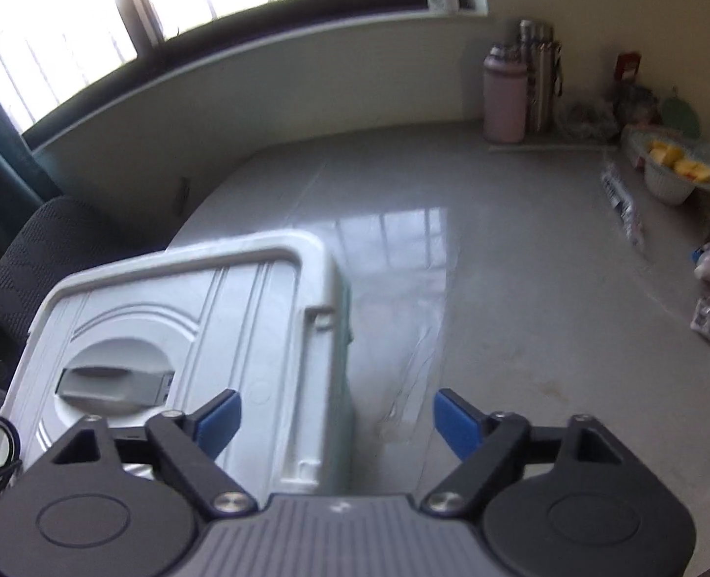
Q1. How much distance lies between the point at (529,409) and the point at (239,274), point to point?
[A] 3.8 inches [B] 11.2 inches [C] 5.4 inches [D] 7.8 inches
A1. [B] 11.2 inches

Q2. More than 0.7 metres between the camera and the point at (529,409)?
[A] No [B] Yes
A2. [A] No

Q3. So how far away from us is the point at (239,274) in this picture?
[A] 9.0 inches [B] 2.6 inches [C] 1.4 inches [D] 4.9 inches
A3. [A] 9.0 inches

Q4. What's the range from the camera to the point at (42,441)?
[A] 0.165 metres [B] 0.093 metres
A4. [A] 0.165 metres

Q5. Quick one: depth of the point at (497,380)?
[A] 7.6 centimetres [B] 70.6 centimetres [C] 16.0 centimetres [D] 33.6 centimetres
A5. [D] 33.6 centimetres

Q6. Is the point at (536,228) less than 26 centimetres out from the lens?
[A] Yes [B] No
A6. [B] No

